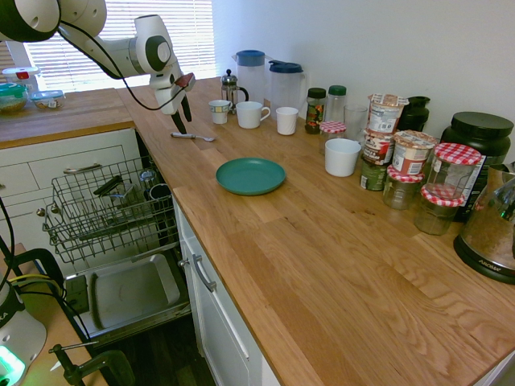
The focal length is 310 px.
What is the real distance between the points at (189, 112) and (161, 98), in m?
0.182
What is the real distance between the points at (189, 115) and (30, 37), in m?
0.646
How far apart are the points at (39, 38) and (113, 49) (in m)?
0.371
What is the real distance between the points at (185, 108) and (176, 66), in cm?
17.2
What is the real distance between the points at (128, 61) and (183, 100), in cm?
26.3
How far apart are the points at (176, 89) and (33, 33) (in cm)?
53.7
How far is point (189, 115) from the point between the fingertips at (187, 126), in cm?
4.6
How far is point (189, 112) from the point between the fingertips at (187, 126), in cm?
5.1
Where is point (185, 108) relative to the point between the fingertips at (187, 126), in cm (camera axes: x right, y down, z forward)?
-0.5, -6.4, -0.2
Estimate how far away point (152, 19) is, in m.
0.827
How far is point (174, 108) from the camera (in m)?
0.935
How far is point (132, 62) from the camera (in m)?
0.804
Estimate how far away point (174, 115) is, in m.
0.981
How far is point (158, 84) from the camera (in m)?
0.889
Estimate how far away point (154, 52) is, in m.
0.796
